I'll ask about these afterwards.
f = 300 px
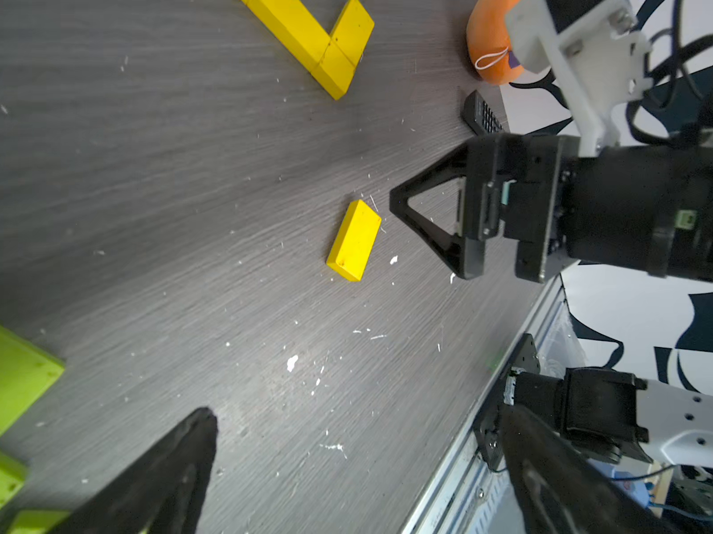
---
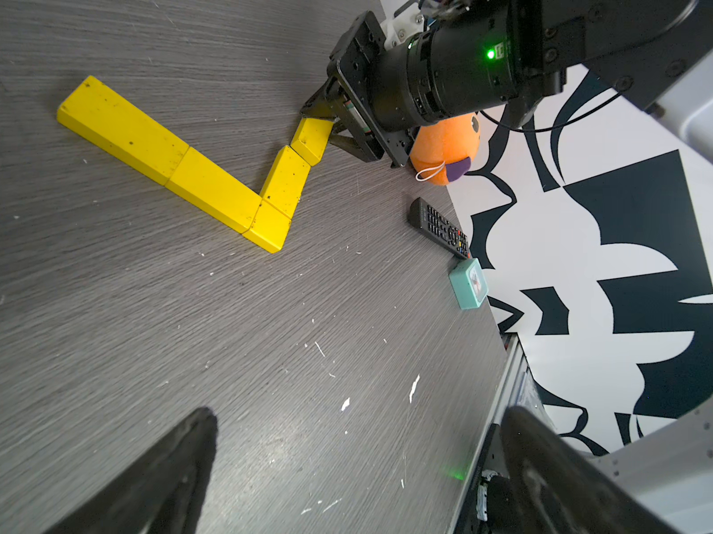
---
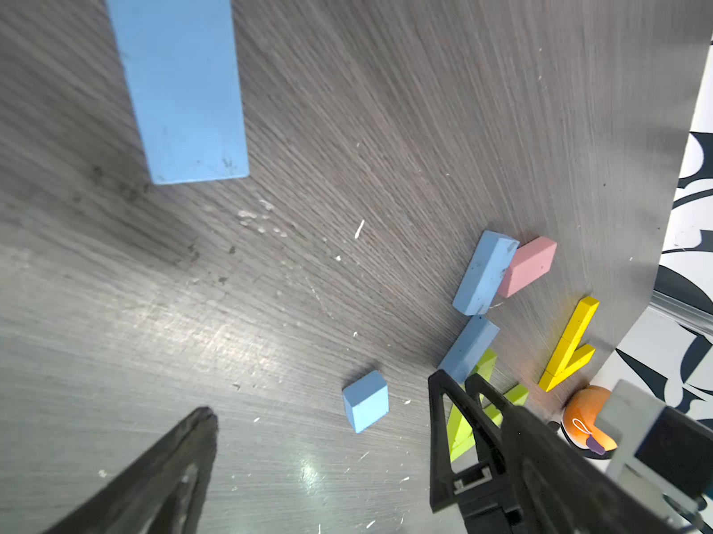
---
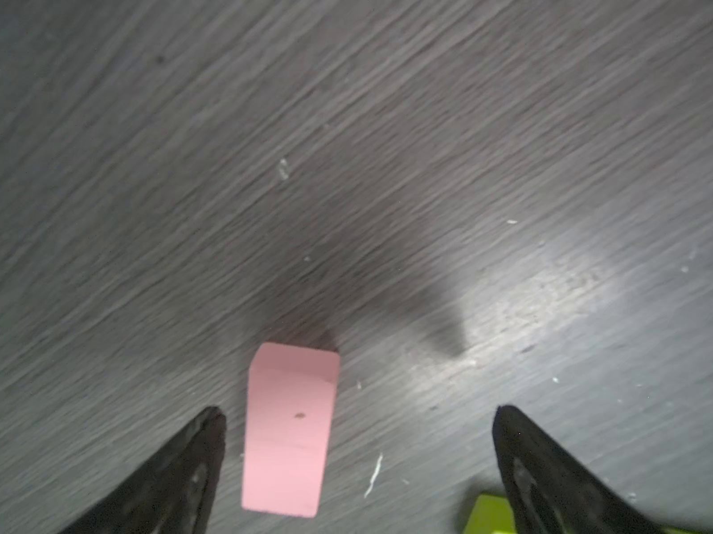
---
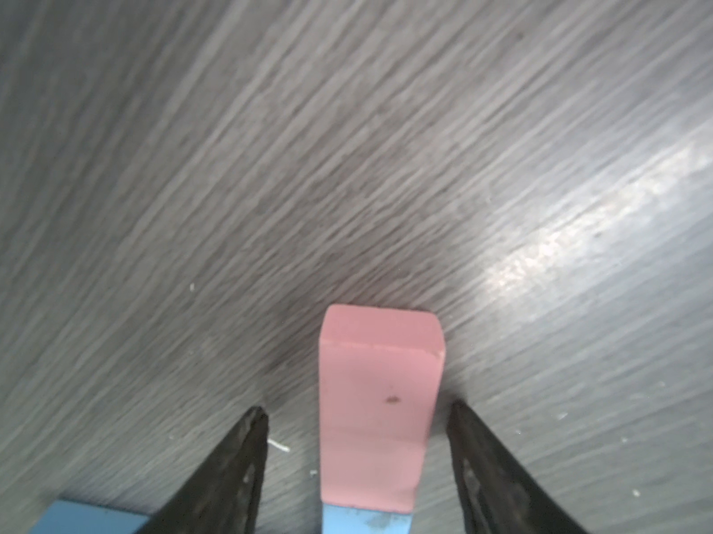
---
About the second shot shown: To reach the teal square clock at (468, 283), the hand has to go right.
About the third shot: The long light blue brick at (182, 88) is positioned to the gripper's left.
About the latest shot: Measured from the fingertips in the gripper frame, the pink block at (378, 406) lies 6 millimetres right, 26 millimetres up and 14 millimetres back.
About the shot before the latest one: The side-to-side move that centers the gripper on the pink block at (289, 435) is 21 millimetres left.
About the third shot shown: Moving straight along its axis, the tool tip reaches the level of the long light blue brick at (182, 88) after 32 millimetres.
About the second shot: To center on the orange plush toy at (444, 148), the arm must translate right.
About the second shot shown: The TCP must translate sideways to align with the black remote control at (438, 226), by 126 millimetres right.
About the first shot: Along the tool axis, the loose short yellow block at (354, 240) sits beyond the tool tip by 170 millimetres.
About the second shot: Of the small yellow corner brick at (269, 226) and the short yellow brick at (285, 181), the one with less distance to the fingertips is the small yellow corner brick.
